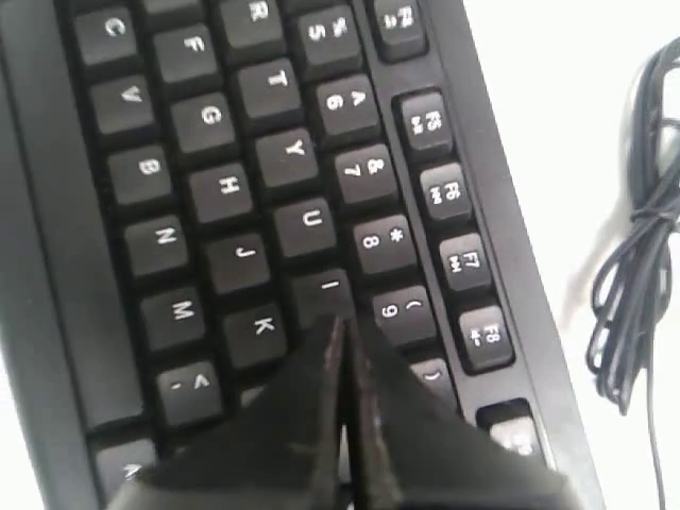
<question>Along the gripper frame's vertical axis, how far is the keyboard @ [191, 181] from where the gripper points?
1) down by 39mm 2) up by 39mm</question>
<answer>2) up by 39mm</answer>
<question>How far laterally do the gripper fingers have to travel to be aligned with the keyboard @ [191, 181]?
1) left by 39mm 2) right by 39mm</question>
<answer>1) left by 39mm</answer>
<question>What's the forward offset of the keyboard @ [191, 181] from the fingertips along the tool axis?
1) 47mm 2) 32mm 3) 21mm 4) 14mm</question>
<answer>2) 32mm</answer>
